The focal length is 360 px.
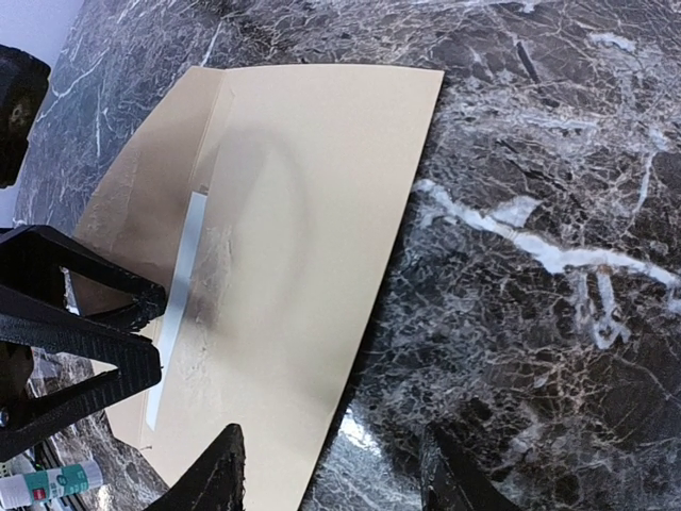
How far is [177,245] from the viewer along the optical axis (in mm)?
157

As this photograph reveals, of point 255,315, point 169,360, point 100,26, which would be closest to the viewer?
point 255,315

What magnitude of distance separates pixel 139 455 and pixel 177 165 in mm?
171

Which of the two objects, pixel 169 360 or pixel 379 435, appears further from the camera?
pixel 169 360

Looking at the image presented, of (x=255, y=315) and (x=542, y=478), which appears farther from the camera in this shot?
(x=255, y=315)

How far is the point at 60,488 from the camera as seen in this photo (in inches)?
7.05

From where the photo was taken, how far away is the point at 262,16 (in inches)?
6.09

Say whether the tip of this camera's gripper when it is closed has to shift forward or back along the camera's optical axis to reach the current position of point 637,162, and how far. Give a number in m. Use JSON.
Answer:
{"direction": "back", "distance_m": 0.019}

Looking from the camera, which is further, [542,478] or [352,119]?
[352,119]

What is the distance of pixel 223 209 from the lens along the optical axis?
143 mm

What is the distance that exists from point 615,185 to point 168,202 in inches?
6.63

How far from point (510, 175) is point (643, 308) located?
0.177ft

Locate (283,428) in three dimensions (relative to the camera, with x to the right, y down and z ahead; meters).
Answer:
(-0.017, 0.063, 0.124)

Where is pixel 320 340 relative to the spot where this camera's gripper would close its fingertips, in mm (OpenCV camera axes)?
(-4, -24, 25)

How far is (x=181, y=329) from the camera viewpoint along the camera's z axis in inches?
6.11

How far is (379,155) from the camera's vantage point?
0.114 meters

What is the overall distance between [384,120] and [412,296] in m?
0.057

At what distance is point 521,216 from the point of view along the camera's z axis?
9.2cm

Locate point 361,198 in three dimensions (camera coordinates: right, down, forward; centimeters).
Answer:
(1.0, -1.9, 11.5)

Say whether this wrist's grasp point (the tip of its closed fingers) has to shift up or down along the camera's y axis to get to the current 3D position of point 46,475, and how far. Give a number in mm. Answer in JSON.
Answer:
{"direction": "down", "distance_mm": 108}

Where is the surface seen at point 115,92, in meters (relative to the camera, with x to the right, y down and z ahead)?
(-0.172, -0.132, 0.237)

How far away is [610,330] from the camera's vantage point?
77 mm

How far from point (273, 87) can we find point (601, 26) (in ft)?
0.416

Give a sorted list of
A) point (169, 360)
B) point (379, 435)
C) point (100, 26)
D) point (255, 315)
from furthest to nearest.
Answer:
1. point (100, 26)
2. point (169, 360)
3. point (255, 315)
4. point (379, 435)

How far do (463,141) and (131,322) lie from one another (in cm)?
16.2

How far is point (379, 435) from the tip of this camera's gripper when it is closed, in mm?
22

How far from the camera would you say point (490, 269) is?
9.6 centimetres
